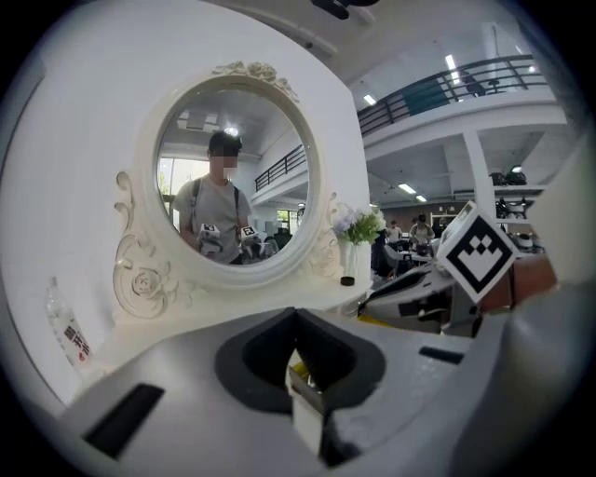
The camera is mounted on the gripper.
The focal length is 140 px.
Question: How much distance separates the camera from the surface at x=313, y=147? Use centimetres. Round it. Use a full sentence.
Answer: The distance from the camera to the surface at x=313, y=147 is 45 centimetres.

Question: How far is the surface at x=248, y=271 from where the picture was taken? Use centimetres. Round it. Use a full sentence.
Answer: The surface at x=248, y=271 lies at roughly 33 centimetres from the camera.

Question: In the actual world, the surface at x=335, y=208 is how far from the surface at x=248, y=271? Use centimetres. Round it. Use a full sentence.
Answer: Going straight from the surface at x=335, y=208 to the surface at x=248, y=271 covers 37 centimetres.

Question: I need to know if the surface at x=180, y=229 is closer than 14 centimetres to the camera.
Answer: no

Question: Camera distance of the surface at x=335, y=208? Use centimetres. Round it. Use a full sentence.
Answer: Measured from the camera, the surface at x=335, y=208 is 51 centimetres away.

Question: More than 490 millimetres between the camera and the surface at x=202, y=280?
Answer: no

